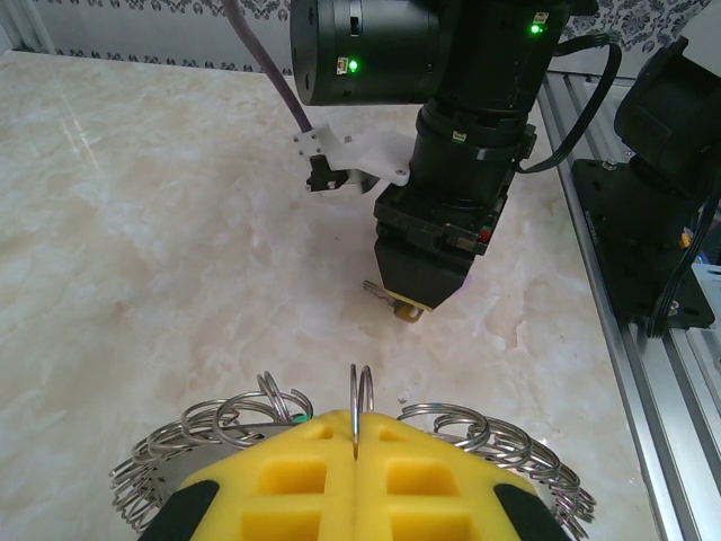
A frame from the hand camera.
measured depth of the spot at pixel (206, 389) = 288 millimeters
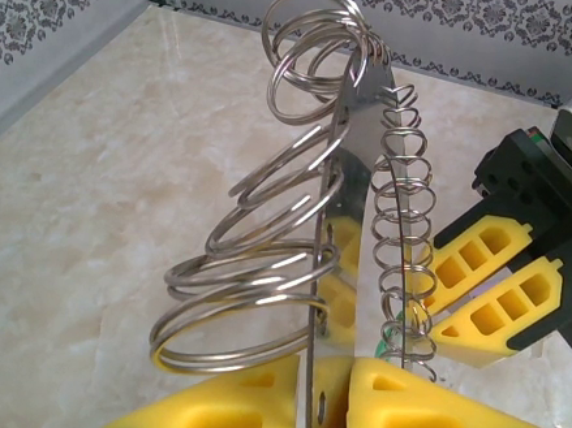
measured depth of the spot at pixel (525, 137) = 220 millimeters
